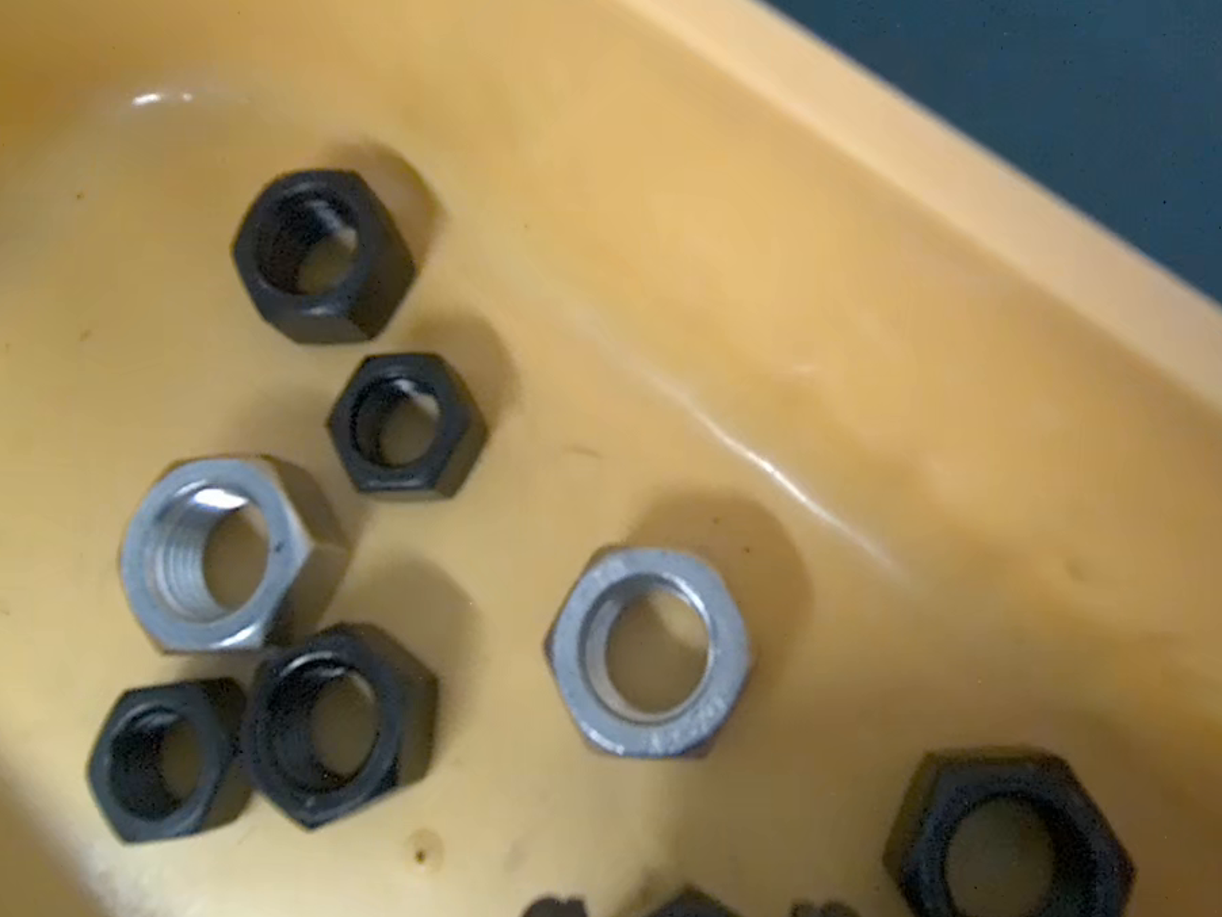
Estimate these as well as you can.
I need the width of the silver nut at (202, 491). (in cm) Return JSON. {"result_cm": 2.8}
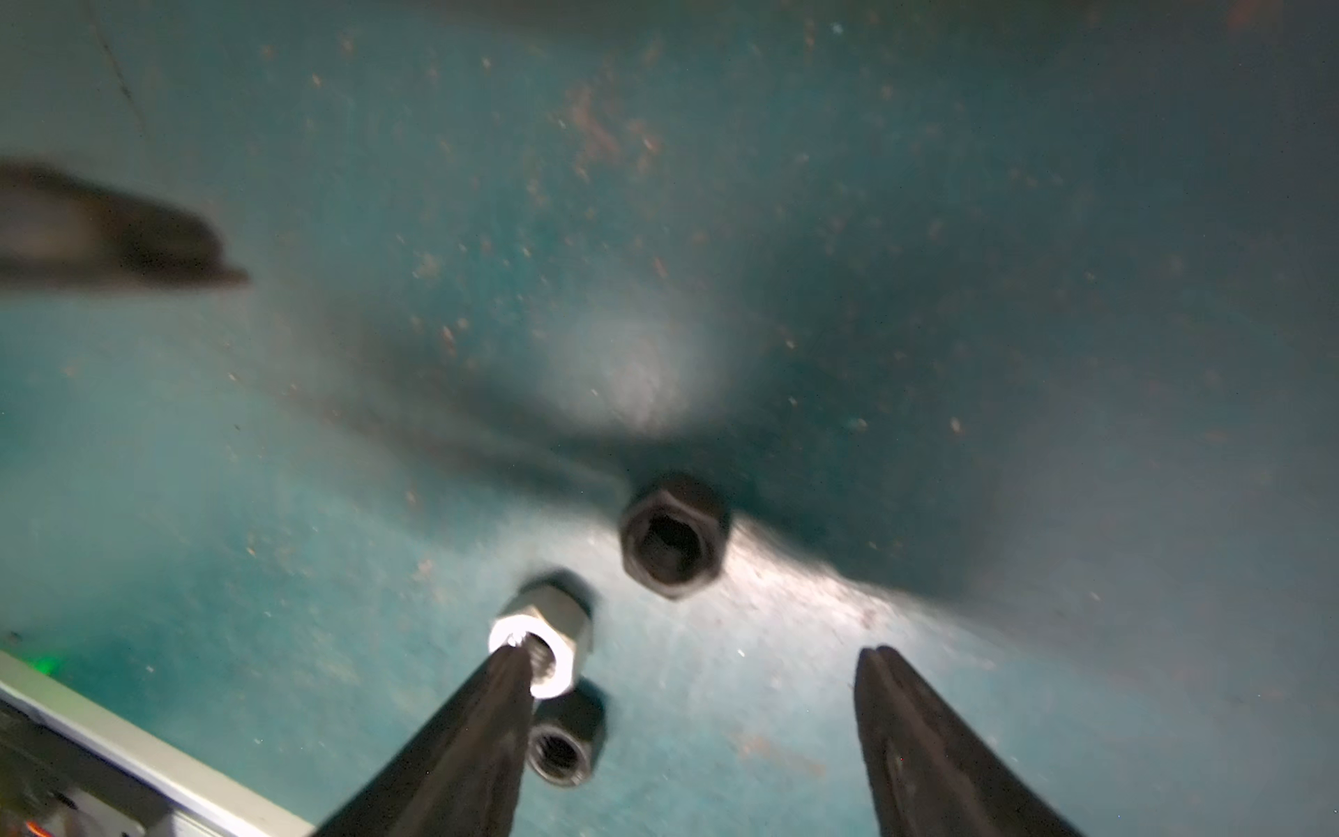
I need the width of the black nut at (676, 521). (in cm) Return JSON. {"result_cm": 2.7}
